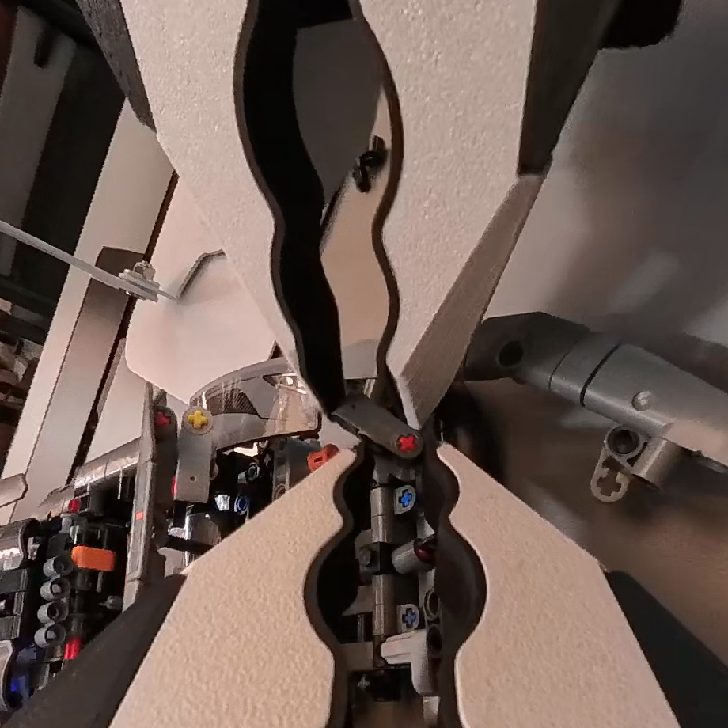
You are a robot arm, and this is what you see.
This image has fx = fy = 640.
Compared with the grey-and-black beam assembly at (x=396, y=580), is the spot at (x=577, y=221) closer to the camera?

no

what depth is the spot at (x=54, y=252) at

12 inches

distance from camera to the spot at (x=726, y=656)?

4 inches

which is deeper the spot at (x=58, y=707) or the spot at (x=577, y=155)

the spot at (x=577, y=155)

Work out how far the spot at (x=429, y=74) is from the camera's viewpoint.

4 inches

